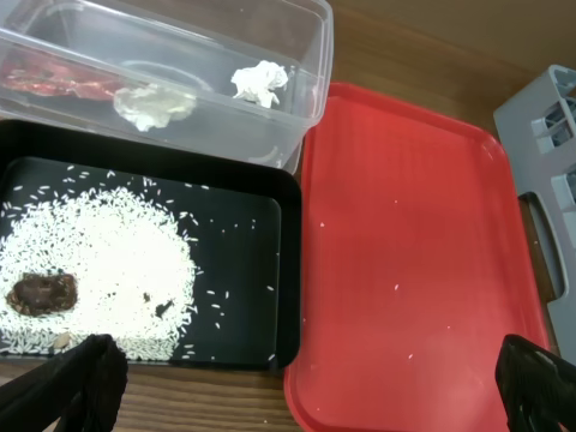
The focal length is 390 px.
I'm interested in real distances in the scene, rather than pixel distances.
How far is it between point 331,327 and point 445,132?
1.093 feet

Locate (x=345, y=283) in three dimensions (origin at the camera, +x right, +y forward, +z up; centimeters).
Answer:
(5.8, 39.1, -6.8)

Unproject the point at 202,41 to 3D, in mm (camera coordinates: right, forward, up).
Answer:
(-104, 481, 213)

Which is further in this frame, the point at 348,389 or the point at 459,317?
the point at 459,317

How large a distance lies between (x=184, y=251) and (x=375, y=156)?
0.256 metres

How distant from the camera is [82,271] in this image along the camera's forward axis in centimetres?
32.9

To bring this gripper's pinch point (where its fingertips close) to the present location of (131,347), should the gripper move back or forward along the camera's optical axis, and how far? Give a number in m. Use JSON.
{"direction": "forward", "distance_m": 0.220}

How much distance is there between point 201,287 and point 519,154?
1.553 ft

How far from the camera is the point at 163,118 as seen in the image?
15.46 inches

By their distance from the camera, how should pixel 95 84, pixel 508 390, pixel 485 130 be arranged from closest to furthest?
pixel 508 390, pixel 95 84, pixel 485 130

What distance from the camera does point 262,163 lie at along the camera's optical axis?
421mm

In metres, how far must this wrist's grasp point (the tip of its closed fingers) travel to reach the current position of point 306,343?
0.272

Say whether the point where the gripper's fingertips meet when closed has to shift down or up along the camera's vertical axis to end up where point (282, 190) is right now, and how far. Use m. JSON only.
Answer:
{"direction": "up", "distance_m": 0.060}

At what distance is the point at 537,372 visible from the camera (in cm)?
7.5

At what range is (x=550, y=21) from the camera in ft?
1.965

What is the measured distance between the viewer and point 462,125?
0.535 m

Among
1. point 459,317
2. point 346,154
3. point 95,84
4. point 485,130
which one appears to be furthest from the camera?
point 485,130

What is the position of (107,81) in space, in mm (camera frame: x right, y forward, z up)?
(-157, 348, 118)

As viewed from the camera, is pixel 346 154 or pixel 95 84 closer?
pixel 95 84

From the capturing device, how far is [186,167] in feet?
1.237

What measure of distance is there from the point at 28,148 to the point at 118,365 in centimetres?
33.2

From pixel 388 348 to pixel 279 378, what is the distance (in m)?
0.112

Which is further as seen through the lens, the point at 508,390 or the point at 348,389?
the point at 348,389

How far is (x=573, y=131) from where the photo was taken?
46.1 cm

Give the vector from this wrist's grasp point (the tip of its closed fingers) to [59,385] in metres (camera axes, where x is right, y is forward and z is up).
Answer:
(-0.048, -0.020, 0.002)

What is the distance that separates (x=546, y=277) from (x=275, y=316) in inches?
14.22

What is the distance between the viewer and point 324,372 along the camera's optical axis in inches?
13.67
